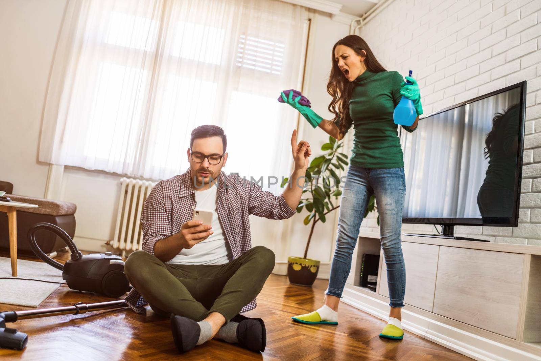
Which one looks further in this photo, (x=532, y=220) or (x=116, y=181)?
(x=116, y=181)

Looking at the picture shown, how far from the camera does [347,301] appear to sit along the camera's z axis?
269cm

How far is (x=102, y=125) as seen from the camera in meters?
3.58

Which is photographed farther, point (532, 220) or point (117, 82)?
point (117, 82)

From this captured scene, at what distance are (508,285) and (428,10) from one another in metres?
2.32

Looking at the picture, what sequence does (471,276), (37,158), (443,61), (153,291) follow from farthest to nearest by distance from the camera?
(37,158)
(443,61)
(471,276)
(153,291)

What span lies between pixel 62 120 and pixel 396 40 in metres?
3.01

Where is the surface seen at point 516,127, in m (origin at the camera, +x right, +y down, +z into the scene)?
(1.09, -0.23, 1.78)

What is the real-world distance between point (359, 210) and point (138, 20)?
2.94 m

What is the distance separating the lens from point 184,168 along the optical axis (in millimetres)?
3701

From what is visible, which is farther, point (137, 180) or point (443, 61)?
point (137, 180)

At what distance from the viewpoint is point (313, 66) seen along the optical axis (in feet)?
13.5

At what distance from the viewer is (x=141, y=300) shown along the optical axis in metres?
1.63

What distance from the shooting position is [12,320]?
1.19 metres

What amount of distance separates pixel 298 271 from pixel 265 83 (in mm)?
1823

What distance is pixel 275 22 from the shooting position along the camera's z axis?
3996 mm

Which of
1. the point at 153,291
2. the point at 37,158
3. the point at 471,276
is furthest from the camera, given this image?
the point at 37,158

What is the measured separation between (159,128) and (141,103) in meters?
0.28

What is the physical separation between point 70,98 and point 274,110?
1.85 meters

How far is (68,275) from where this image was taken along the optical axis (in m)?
1.86

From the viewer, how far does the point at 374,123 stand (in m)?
1.86

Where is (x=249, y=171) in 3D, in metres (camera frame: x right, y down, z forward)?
(-0.20, -0.08, 3.82)

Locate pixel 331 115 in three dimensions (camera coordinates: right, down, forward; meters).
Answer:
(0.63, -0.67, 4.17)
